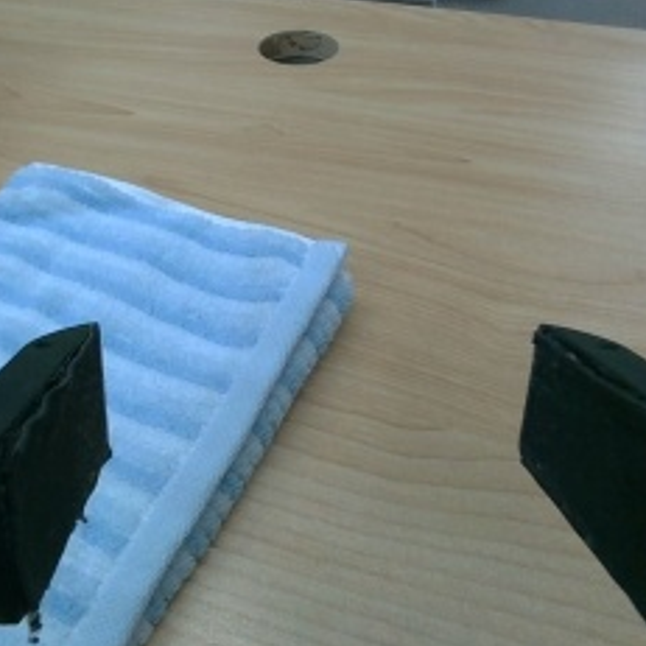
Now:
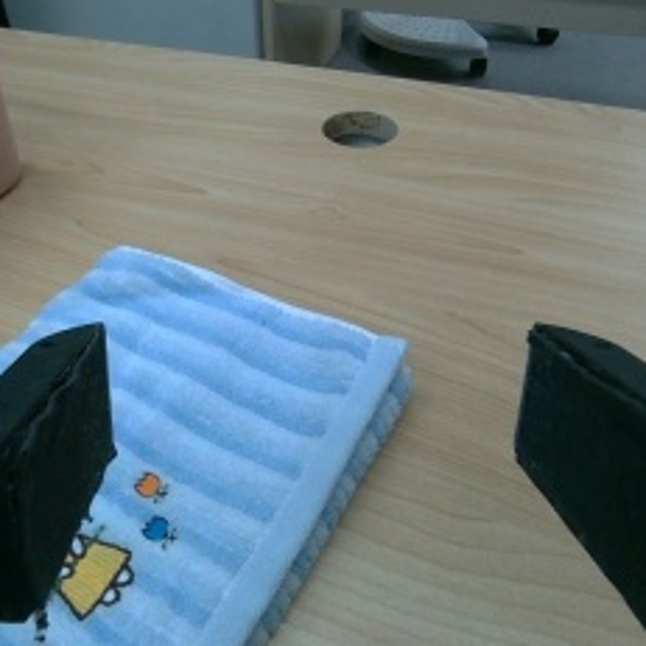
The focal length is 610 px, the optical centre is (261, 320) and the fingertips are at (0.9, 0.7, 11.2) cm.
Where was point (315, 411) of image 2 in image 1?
[246, 322]
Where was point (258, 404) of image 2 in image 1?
[185, 318]
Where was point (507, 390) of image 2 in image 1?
[456, 298]
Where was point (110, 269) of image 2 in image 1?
[20, 187]
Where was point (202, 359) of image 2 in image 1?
[122, 275]
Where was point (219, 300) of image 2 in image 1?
[142, 214]
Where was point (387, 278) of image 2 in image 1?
[327, 191]
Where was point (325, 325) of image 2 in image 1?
[257, 233]
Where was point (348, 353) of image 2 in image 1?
[281, 259]
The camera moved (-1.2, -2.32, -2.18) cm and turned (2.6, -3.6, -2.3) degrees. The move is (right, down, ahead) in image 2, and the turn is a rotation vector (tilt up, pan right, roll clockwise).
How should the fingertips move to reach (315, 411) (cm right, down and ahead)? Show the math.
In image 1: (246, 322)
Lens distortion: small
Corrected for the turn = (246, 322) rotated by (-2.6, 3.6, 2.3) degrees = (284, 350)
Parallax in y = 350 − 411 = -61 px
Pixels from centre = 350 − 320 = 30 px
Depth = (focal length × move down − pixels from centre × move ahead) ÷ parallax = (610 × (-2.32) − 30 × (-2.18)) ÷ (-61) = (-1415.2 − (-65.4)) ÷ (-61) = -1349.8 ÷ (-61) = 22.1 cm
Right of the camera = (x − centre x) × depth ÷ focal length = (315 − 261) × 22.1 ÷ 610 = 2.0 cm
Down from the camera = (y − centre y) × depth ÷ focal length = (411 − 320) × 22.1 ÷ 610 = 3.3 cm
From the fingertips = (right, down, depth) − fingertips = (2.0, 3.3, 22.1) − (0.9, 0.7, 11.2) = (1.1, 2.6, 10.9) cm
Is that point where the fingertips would close? no
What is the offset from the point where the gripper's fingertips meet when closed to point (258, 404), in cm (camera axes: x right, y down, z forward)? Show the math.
In image 1: (185, 318)
Lens distortion: small
Corrected for the turn = (185, 318) rotated by (-2.6, 3.6, 2.3) degrees = (223, 343)
Parallax in y = 343 − 404 = -61 px
Pixels from centre = 343 − 320 = 23 px
Depth = (focal length × move down − pixels from centre × move ahead) ÷ parallax = (610 × (-2.32) − 23 × (-2.18)) ÷ (-61) = (-1415.2 − (-50.14)) ÷ (-61) = -1365.06 ÷ (-61) = 22.4 cm
Right of the camera = (x − centre x) × depth ÷ focal length = (258 − 261) × 22.4 ÷ 610 = -0.1 cm
Down from the camera = (y − centre y) × depth ÷ focal length = (404 − 320) × 22.4 ÷ 610 = 3.1 cm
From the fingertips = (right, down, depth) − fingertips = (-0.1, 3.1, 22.4) − (0.9, 0.7, 11.2) = (-1.0, 2.4, 11.2) cm
Is that point where the fingertips would close? no
